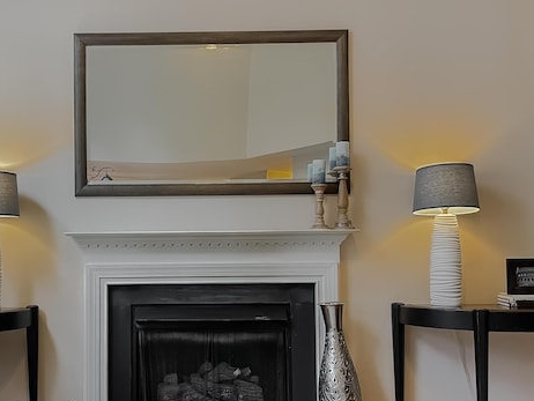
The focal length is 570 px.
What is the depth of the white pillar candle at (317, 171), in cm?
295.9
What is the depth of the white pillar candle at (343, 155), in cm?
293.8
